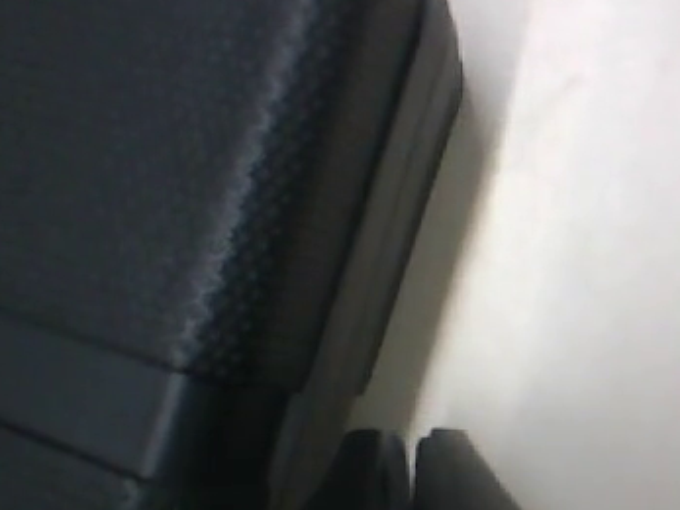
Prompt: Give the depth of the surface at (367,20) relative to the camera.
Response: Depth: 4.5 inches.

Prompt: Which has the lower depth value, the surface at (637,295) or the surface at (269,255)?
Response: The surface at (269,255) is nearer the lens.

Prompt: Judging by depth only, is the surface at (128,112) nearer to the viewer than the surface at (628,393)? (Y/N)
Response: Y

Prompt: How far is the surface at (396,393) from where the picture was taken?
Response: It's roughly 6.1 inches from the lens.

Prompt: quick q: the surface at (228,267) under 7 inches from the cam? (Y/N)
Response: Y

